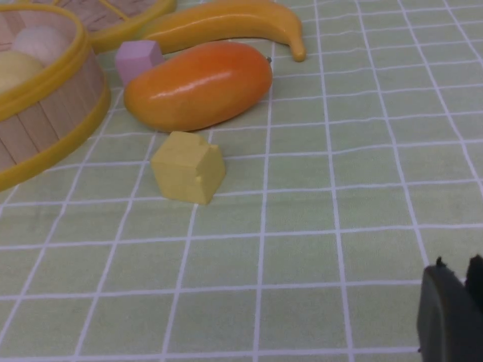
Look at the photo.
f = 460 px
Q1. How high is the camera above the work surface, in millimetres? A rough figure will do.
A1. 216 mm.

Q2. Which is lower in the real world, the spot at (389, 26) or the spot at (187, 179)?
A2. The spot at (389, 26).

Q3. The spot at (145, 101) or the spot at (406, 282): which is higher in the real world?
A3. The spot at (145, 101).

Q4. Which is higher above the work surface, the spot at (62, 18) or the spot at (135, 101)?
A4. The spot at (62, 18).

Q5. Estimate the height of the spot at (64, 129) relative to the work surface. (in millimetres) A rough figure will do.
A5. 19 mm.

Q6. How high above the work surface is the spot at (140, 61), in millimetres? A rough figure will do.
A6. 31 mm.

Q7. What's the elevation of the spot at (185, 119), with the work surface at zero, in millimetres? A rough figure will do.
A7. 18 mm.

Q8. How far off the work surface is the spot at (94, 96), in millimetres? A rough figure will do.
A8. 21 mm.

